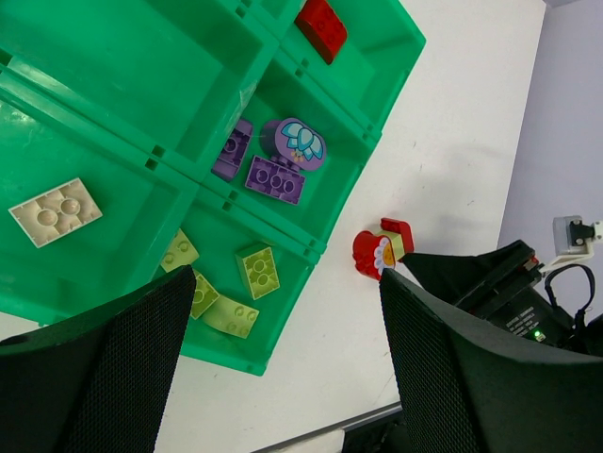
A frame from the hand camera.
gripper opening for the purple brick at x=273, y=179: 3.3 cm.
the purple brick at x=273, y=179 depth: 36.4 cm.
